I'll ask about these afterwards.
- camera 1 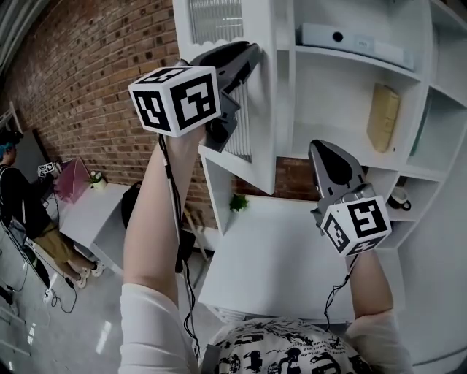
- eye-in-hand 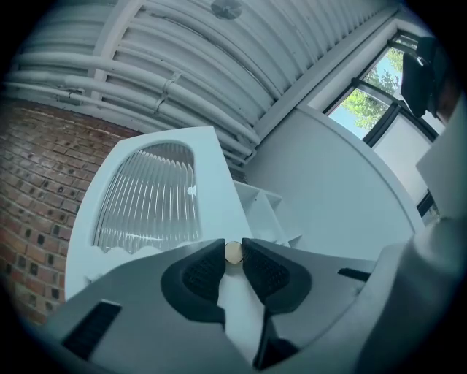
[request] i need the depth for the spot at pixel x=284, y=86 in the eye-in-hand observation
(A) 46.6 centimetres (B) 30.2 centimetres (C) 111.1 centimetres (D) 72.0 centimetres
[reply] (C)
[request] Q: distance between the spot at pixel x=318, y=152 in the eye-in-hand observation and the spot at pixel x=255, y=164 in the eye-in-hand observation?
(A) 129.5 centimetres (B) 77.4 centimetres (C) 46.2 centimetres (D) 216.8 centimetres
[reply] (B)
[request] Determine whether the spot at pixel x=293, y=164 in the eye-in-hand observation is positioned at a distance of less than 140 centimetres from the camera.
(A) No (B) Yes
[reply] (B)
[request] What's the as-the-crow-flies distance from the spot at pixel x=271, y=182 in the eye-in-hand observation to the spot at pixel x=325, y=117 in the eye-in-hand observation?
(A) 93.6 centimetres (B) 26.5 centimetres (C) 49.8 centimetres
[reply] (A)
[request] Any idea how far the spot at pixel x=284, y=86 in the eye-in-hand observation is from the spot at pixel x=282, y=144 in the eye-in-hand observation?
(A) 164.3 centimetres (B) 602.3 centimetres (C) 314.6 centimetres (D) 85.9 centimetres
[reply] (D)
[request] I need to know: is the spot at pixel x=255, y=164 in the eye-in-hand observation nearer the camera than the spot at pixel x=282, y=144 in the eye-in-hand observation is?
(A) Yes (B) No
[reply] (B)
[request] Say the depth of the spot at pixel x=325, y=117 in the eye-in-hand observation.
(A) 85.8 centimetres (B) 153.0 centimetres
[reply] (A)
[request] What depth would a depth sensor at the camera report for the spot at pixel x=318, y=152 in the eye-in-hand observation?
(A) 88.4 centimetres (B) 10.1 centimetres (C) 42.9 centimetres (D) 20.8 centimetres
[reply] (A)
